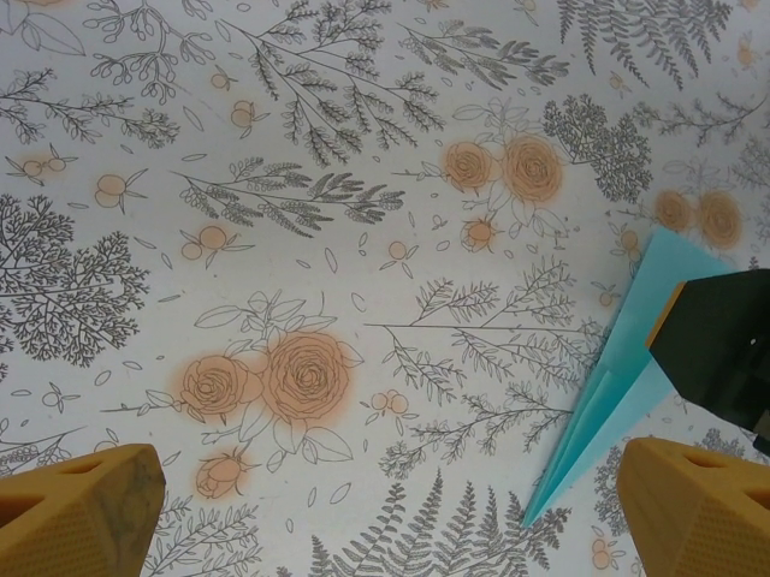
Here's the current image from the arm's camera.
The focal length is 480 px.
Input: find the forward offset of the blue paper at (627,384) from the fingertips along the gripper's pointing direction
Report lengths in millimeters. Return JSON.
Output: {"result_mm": 158}
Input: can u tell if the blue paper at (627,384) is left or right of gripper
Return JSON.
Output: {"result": "right"}
